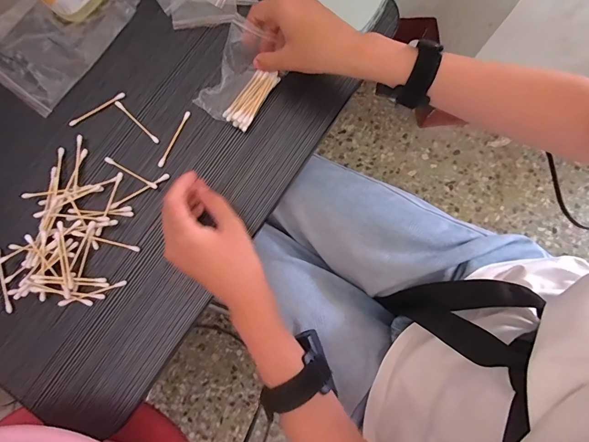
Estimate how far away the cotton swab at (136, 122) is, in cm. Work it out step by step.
Edge pixels: (115, 101), (158, 142)
Physical size ~ 6.7 cm
Size in pixels = sqrt((158 - 115)**2 + (142 - 101)**2) = 59 px
Focal length ~ 340 px
Distance = focal length * physical size / size in pixels = 340 * 6.7 / 59 = 38.6 cm
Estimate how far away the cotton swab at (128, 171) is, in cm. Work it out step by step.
Edge pixels: (104, 158), (156, 188)
Physical size ~ 6.5 cm
Size in pixels = sqrt((156 - 104)**2 + (188 - 158)**2) = 60 px
Distance = focal length * physical size / size in pixels = 340 * 6.5 / 60 = 36.8 cm
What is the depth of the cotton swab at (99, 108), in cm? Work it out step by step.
Edge pixels: (69, 125), (125, 93)
Physical size ~ 7.3 cm
Size in pixels = sqrt((125 - 69)**2 + (125 - 93)**2) = 64 px
Distance = focal length * physical size / size in pixels = 340 * 7.3 / 64 = 38.8 cm
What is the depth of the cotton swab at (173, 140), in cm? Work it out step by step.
Edge pixels: (189, 111), (159, 167)
Physical size ~ 7.0 cm
Size in pixels = sqrt((189 - 159)**2 + (167 - 111)**2) = 64 px
Distance = focal length * physical size / size in pixels = 340 * 7.0 / 64 = 37.2 cm
